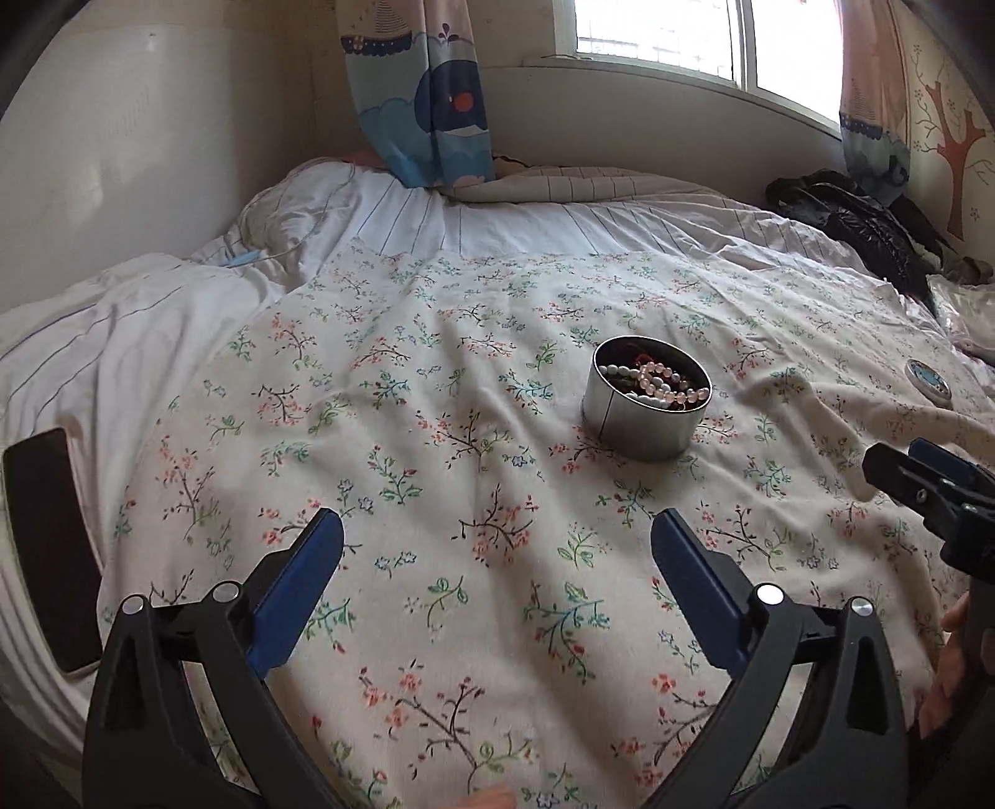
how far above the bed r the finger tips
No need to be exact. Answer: 10 centimetres
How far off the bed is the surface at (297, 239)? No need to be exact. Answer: 7 centimetres
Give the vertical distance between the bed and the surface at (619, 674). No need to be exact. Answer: 3 centimetres
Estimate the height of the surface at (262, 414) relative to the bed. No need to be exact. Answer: 3 centimetres
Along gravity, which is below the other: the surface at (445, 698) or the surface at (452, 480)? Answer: The surface at (452, 480)
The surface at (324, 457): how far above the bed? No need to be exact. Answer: 3 centimetres
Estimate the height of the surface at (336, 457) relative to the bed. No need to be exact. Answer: 2 centimetres
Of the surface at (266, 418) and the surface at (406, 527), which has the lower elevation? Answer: The surface at (406, 527)
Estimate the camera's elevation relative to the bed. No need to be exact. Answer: 21 centimetres
